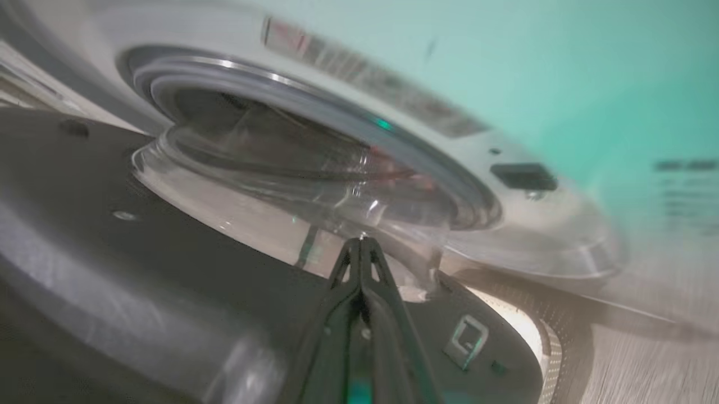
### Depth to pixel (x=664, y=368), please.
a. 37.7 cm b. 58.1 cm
a

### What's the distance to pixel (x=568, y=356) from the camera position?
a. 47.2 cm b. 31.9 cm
a

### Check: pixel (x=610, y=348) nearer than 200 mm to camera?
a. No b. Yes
a

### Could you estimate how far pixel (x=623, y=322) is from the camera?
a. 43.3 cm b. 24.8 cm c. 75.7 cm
a

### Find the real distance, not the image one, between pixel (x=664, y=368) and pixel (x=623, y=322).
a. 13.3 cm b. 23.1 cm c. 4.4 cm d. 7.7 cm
d

